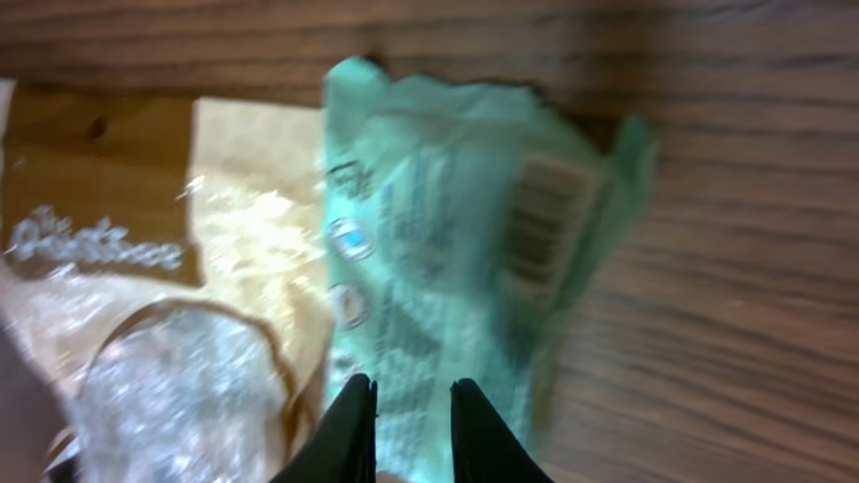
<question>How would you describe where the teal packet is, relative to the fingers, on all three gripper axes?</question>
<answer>1.2 centimetres to the right, 3.8 centimetres up, 1.8 centimetres forward</answer>
